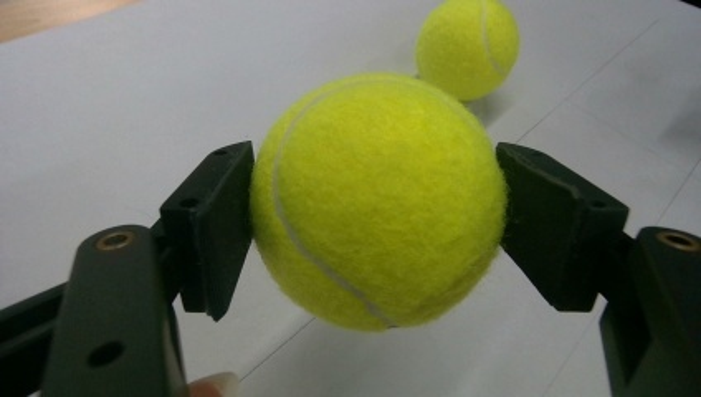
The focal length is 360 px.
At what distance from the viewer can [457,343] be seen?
0.16 metres

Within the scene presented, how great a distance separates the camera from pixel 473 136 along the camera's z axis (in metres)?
0.09

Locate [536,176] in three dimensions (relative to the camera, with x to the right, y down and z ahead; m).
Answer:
(0.047, -0.005, 0.089)

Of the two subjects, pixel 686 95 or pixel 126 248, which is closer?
pixel 126 248

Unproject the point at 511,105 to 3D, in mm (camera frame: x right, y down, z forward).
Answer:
(120, -68, 263)

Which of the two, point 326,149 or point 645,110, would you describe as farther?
point 645,110

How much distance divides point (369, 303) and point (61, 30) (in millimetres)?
331

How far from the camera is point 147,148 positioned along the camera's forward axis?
0.686 ft

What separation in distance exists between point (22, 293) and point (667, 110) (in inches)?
16.69

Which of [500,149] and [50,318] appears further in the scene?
[500,149]

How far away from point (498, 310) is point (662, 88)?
26.4 centimetres

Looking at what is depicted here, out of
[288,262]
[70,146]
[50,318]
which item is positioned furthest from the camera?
[70,146]

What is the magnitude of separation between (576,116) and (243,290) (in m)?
0.26

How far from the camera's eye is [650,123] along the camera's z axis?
0.873 feet

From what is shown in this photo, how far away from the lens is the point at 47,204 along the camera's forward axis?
18.2cm

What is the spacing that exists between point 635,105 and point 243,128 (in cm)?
29.7

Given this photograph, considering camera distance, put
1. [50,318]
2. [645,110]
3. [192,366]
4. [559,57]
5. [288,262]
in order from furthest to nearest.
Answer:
1. [559,57]
2. [645,110]
3. [192,366]
4. [288,262]
5. [50,318]

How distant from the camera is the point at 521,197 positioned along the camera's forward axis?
0.311ft

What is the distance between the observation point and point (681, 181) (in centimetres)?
23.4

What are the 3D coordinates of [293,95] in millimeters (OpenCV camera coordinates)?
(-38, -71, 248)

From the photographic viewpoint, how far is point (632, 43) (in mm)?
326

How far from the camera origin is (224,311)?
0.09 m

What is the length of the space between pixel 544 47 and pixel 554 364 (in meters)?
0.27
